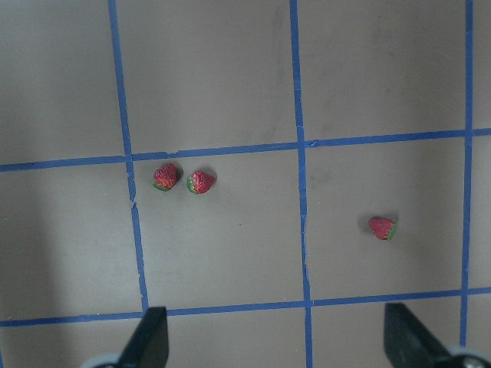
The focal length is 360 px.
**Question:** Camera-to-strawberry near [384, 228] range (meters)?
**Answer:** 0.491

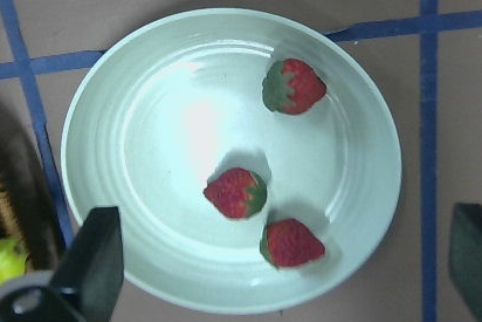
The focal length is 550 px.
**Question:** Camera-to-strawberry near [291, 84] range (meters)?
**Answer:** 0.286

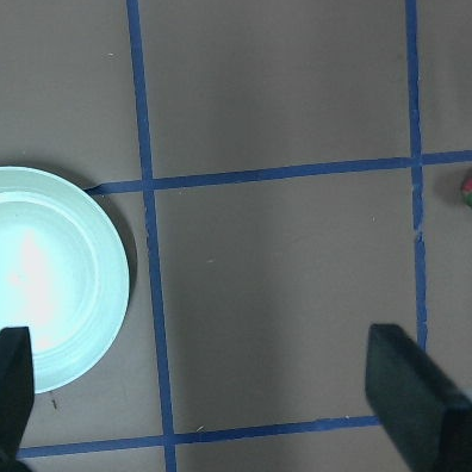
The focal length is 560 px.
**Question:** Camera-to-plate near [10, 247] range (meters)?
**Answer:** 0.489

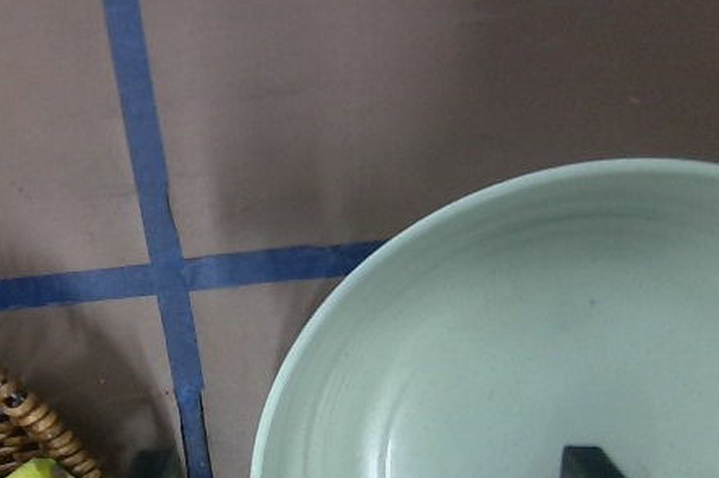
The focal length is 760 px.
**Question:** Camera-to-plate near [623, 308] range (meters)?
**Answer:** 0.214

